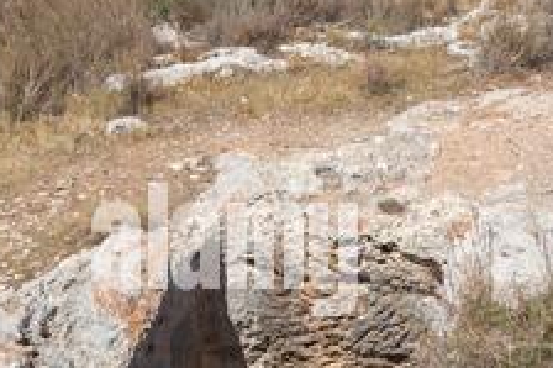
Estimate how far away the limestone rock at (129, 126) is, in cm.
623.2
